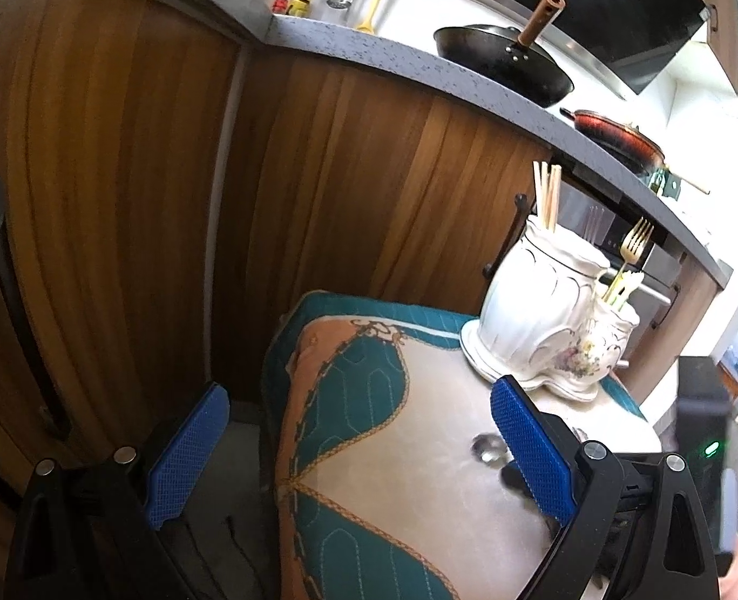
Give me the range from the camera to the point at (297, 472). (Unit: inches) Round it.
7 in
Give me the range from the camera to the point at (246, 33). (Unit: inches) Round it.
10 in
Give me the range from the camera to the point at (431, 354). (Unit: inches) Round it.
12 in
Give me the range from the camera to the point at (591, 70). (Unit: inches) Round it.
31 in
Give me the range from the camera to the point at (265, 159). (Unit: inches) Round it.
16 in
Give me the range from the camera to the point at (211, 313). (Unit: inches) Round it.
21 in
